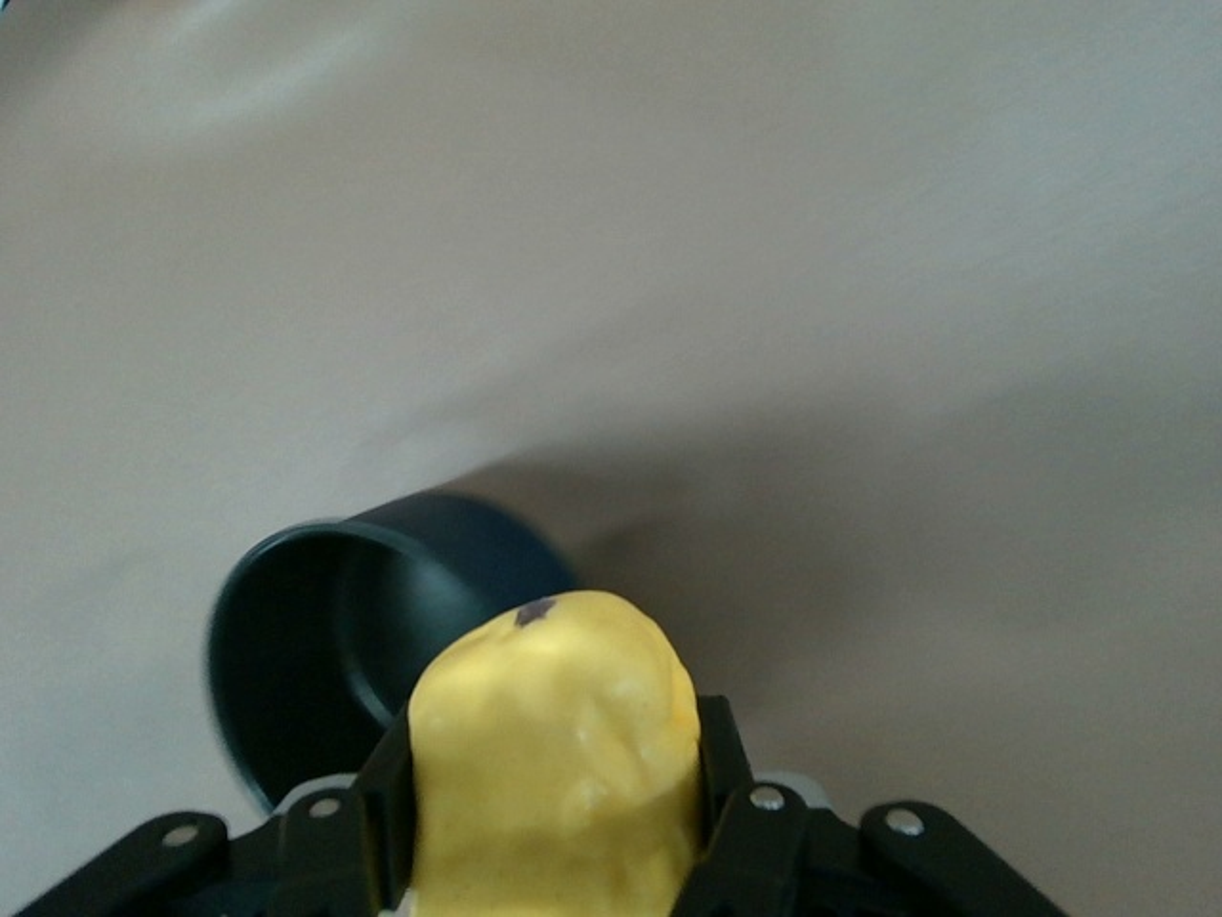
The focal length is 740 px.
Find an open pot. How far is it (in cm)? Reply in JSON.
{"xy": [344, 640], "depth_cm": 39.5}
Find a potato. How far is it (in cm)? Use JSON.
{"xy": [554, 763], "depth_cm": 13.0}
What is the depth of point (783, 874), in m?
0.091
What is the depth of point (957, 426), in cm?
29.2
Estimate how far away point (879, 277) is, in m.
0.291
